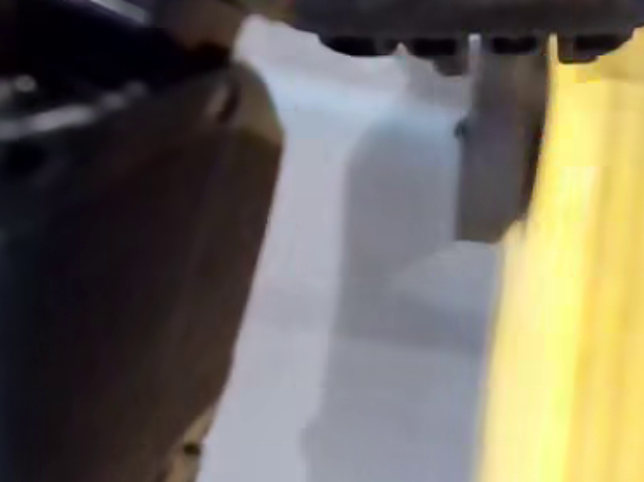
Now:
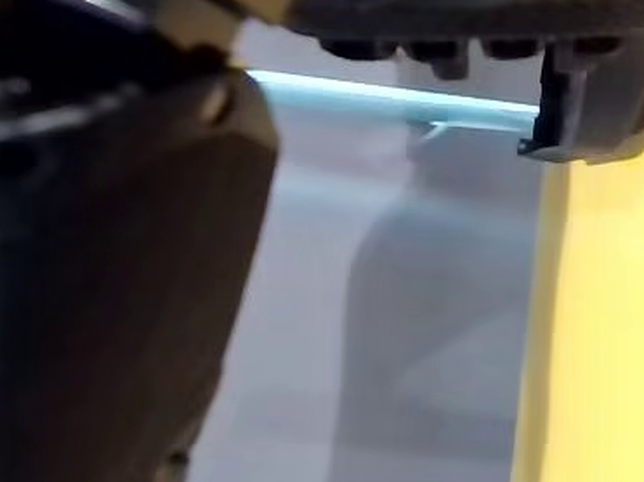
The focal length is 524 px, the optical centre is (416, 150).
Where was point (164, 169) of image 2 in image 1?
on the gripper
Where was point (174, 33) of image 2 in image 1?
on the gripper
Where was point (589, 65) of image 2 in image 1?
on the gripper
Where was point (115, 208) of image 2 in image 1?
on the gripper
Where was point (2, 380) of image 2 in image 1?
on the gripper
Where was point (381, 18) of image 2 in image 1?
on the gripper
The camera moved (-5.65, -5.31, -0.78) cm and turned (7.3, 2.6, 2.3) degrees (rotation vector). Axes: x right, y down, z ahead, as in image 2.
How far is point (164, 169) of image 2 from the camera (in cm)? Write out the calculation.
Match in image 1: it moves with the camera, so can't triangulate
Estimated depth ~ 4.6 cm
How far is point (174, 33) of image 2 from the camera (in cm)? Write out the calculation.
Match in image 1: it moves with the camera, so can't triangulate
Estimated depth ~ 4.8 cm
